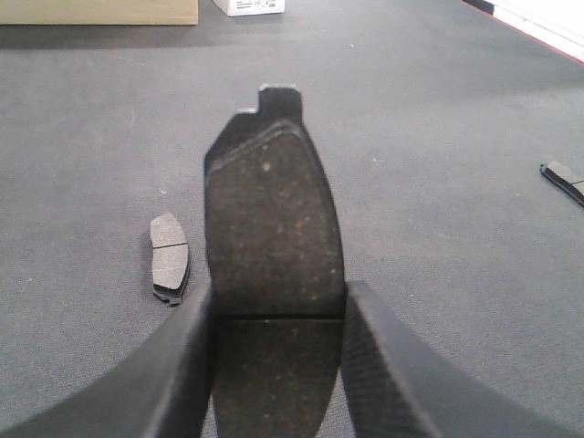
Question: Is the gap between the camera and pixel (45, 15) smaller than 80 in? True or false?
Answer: true

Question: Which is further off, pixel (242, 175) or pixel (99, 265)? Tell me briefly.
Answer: Pixel (99, 265) is deeper.

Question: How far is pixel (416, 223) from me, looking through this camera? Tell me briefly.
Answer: Maybe 19.9 in.

